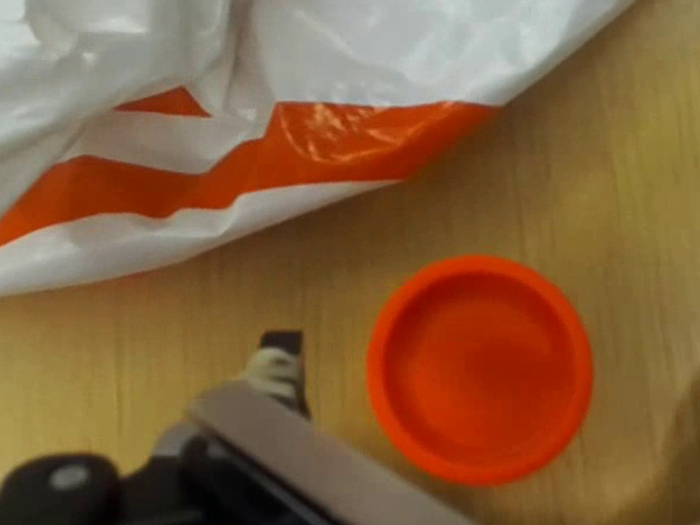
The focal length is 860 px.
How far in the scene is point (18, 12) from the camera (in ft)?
0.586

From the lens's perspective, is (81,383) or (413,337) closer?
(413,337)

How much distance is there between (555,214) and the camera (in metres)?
0.249

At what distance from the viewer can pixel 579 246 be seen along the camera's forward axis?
0.811 ft

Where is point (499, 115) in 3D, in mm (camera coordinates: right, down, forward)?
(45, -44, 255)

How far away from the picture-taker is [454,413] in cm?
20.0

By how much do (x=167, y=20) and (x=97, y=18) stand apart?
0.017m

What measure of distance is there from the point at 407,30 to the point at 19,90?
0.098m

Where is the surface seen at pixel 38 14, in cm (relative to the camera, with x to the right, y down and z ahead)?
(-6.6, -5.2, 18.3)

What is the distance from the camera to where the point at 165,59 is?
20.5 cm

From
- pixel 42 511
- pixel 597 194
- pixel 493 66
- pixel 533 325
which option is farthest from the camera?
pixel 597 194

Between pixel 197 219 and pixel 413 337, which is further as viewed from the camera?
pixel 197 219

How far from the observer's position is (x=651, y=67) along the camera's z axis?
0.251 metres

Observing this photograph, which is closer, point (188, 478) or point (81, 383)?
point (188, 478)

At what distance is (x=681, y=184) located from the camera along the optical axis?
0.246 metres

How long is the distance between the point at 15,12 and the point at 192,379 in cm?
11.9

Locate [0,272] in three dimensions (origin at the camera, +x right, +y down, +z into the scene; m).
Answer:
(-0.092, 0.003, 0.231)

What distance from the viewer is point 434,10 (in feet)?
0.745

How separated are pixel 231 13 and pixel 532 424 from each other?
0.130 metres

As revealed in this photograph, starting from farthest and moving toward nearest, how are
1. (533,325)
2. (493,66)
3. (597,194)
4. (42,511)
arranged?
(597,194) > (493,66) > (533,325) > (42,511)

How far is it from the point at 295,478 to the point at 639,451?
0.167 metres

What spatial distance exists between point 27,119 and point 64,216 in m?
0.046

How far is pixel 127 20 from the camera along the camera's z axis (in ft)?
0.634
